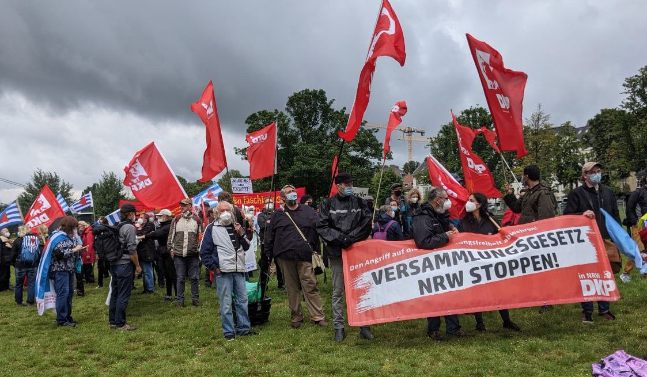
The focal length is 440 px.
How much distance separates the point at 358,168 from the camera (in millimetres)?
51578

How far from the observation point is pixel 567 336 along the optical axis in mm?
6473

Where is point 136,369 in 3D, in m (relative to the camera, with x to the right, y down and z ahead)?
(-2.63, 2.54, 6.21)

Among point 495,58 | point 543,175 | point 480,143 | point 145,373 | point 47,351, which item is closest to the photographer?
point 145,373

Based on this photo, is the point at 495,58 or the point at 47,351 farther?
the point at 495,58

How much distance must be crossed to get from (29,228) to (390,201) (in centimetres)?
1106

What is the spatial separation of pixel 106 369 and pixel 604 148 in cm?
7525

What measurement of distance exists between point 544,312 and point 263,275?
17.2 feet

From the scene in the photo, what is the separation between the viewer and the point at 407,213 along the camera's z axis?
34.3 ft

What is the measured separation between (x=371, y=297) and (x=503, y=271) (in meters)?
1.95

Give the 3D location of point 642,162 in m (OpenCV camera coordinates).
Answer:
(36.39, -2.98, 50.72)

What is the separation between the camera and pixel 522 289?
6.42 meters

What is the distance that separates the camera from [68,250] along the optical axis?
28.3ft

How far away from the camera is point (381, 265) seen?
6.68 m

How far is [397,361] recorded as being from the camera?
5900mm

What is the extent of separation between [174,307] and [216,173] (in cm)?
335

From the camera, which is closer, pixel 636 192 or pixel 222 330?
pixel 222 330

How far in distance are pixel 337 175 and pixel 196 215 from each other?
16.4ft

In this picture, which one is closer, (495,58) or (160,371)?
(160,371)

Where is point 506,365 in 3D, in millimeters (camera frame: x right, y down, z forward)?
(2249, 2185, 5494)

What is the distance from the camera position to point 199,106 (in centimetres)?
1018

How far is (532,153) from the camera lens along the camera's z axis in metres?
45.2

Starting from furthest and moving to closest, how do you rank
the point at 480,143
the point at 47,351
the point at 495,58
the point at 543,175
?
the point at 480,143, the point at 543,175, the point at 495,58, the point at 47,351
